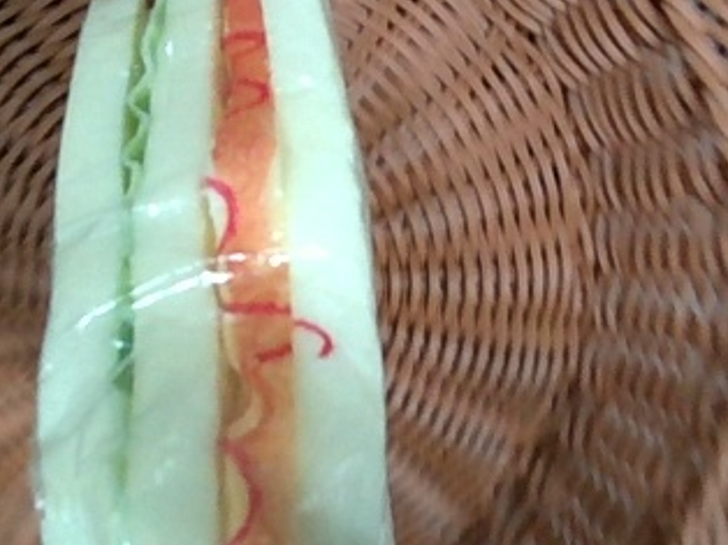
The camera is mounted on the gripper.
Query: Give the depth of the sandwich seen at (226,362) relative to the camera. Report lengths in inches. Round it.
Result: 5
Query: What is the distance between the camera and point (158,390), in inches? Round it.
Result: 4
